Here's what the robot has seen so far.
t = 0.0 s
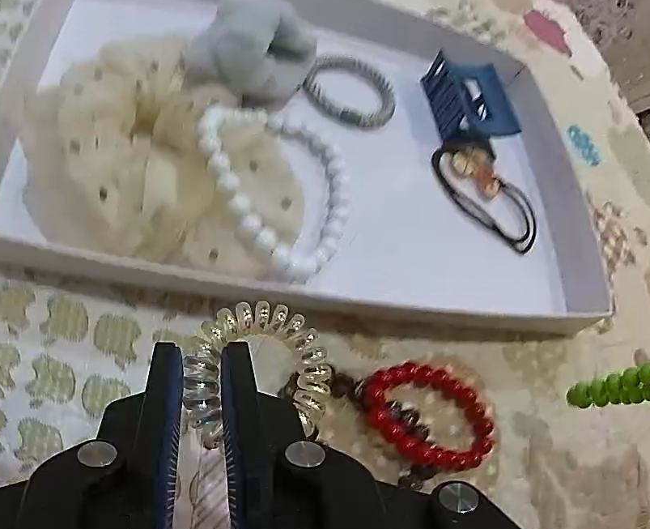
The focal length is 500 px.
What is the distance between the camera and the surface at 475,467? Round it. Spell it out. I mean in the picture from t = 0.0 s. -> Twenty-two centimetres.
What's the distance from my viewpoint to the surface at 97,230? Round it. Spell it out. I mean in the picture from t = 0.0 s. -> Seventeen centimetres.
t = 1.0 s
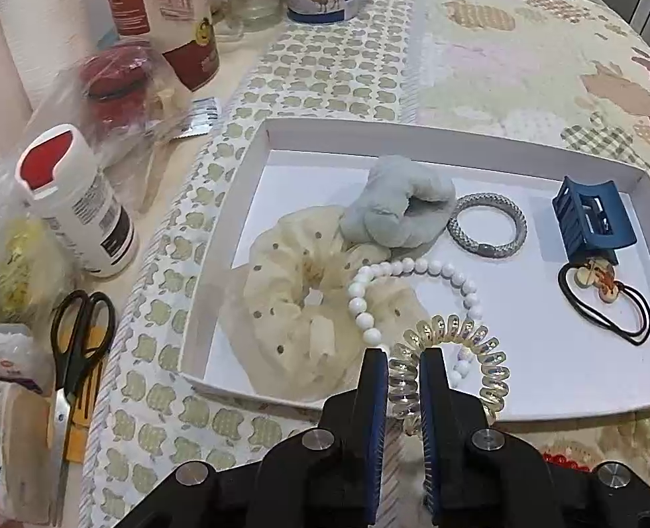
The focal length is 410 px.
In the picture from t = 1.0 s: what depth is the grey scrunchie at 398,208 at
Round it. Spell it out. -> Twenty-two centimetres.
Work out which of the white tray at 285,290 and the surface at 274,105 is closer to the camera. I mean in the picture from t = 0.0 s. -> The white tray at 285,290.
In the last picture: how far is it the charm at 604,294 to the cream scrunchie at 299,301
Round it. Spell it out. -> Twenty-one centimetres.
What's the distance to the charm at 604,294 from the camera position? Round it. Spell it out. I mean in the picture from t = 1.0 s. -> Twenty-four centimetres.
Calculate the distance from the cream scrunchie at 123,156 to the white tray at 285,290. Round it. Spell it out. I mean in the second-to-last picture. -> Eight centimetres.
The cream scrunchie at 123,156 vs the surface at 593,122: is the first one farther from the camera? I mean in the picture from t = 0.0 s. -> No.
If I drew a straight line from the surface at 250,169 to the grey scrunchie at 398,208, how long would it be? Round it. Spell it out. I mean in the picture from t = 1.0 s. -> Thirteen centimetres.
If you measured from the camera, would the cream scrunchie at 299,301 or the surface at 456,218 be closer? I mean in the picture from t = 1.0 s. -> The cream scrunchie at 299,301.
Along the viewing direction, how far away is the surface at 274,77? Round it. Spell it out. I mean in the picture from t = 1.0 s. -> Forty centimetres.
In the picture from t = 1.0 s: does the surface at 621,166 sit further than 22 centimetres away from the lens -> Yes.
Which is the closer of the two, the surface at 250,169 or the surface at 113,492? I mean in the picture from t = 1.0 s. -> The surface at 113,492.
